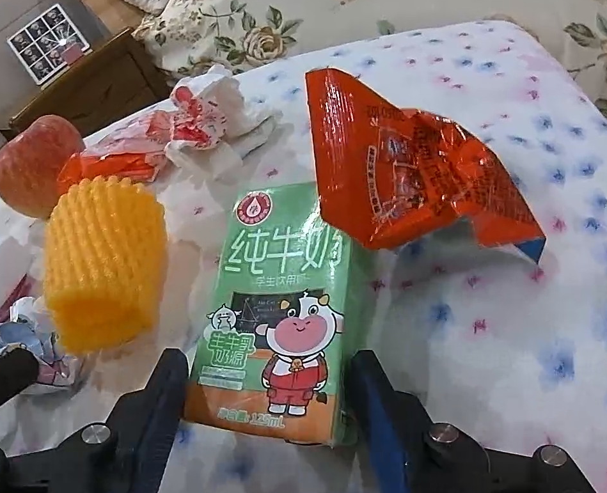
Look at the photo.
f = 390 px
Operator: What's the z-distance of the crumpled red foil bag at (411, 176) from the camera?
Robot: 11.9 cm
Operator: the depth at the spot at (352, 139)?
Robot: 11.6 cm
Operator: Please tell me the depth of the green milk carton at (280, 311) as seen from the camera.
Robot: 11.2 cm
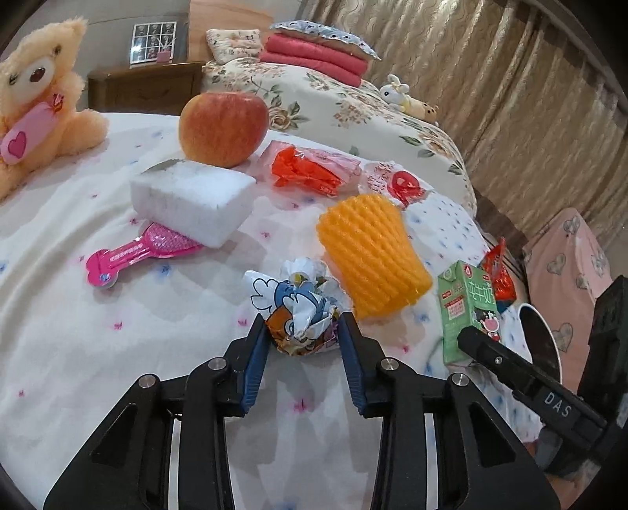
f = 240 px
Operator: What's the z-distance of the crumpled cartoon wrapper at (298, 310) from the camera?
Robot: 10.4 cm
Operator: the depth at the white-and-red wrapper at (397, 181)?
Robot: 21.6 cm
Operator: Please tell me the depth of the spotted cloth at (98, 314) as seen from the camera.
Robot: 10.0 cm
